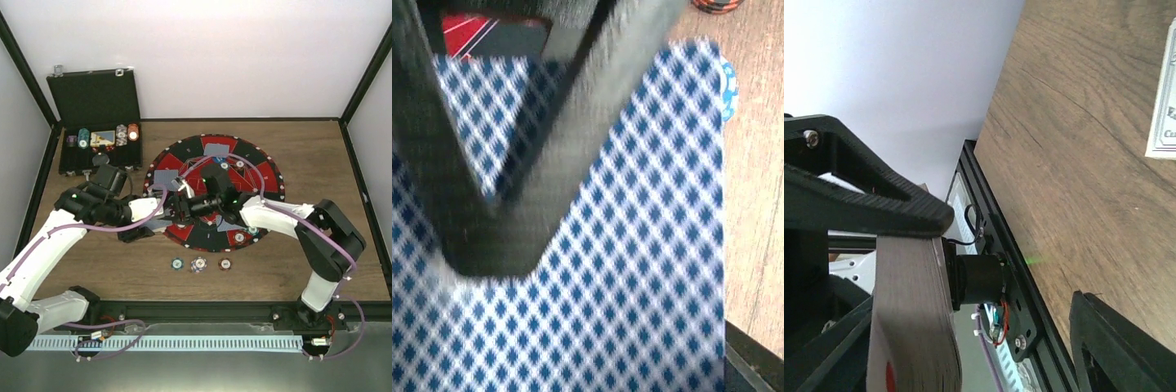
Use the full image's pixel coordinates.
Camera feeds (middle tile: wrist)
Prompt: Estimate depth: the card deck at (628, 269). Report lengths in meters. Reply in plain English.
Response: Seen from the camera, the card deck at (628, 269) lies at a depth of 0.071 meters.

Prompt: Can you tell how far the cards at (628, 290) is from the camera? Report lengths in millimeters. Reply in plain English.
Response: Seen from the camera, the cards at (628, 290) lies at a depth of 71 millimeters.

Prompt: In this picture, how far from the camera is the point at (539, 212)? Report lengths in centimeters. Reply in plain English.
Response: The point at (539, 212) appears at a camera distance of 7.0 centimeters.

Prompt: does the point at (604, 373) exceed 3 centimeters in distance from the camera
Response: yes

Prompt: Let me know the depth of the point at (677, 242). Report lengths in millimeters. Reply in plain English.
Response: From where the picture was taken, the point at (677, 242) is about 71 millimeters away.

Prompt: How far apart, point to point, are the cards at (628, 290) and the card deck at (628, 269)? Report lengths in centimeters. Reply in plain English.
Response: A straight line from the cards at (628, 290) to the card deck at (628, 269) would be 0.4 centimeters long.

